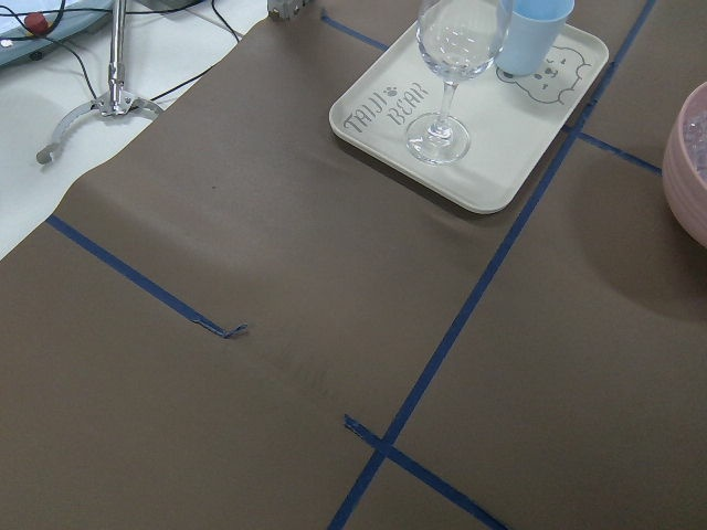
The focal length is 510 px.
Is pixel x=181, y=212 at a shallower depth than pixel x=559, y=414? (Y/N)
N
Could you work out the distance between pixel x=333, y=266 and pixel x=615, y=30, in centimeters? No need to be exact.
49 cm
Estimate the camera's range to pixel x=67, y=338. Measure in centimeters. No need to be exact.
46 cm
